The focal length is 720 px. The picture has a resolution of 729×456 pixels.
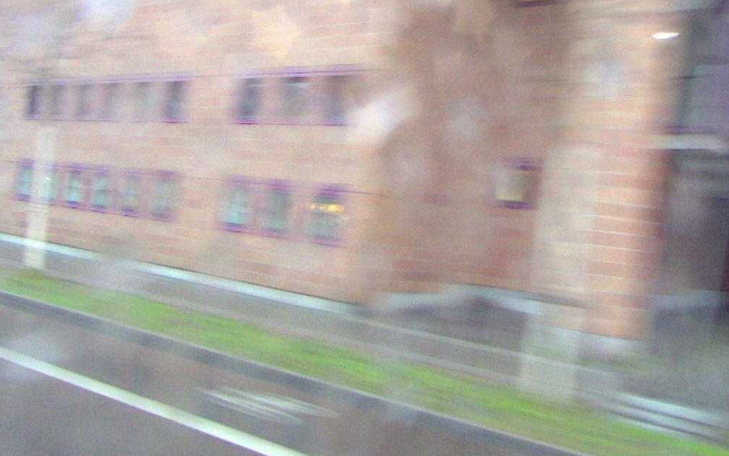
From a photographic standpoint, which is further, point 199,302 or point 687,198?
point 687,198

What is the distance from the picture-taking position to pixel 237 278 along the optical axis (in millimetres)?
14192

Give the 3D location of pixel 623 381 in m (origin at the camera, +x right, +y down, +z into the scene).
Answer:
(3.22, 1.84, 8.51)

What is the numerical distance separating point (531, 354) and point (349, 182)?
4.40 metres

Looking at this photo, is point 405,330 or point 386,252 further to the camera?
point 386,252

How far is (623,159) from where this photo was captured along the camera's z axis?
31.2ft

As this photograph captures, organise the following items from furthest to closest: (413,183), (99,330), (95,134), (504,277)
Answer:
(95,134) → (504,277) → (413,183) → (99,330)

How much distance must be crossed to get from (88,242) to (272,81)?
21.9ft

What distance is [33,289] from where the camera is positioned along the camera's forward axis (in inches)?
491

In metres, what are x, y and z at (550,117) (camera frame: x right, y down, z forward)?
(3.69, -2.11, 13.86)

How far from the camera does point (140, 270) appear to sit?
1633 centimetres

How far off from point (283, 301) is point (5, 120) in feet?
38.7

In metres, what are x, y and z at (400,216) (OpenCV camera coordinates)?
(0.67, -0.20, 12.81)

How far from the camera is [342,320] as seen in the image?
39.1ft

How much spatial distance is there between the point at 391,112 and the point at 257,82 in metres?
3.34

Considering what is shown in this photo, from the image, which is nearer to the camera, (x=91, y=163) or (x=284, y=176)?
(x=284, y=176)

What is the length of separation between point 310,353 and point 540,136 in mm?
7337

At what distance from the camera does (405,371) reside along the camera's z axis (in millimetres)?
8171

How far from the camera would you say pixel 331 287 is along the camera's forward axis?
1254cm

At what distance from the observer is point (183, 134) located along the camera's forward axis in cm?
1568

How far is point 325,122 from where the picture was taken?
508 inches

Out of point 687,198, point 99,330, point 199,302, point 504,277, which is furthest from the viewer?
point 687,198

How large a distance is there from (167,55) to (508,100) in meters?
7.34
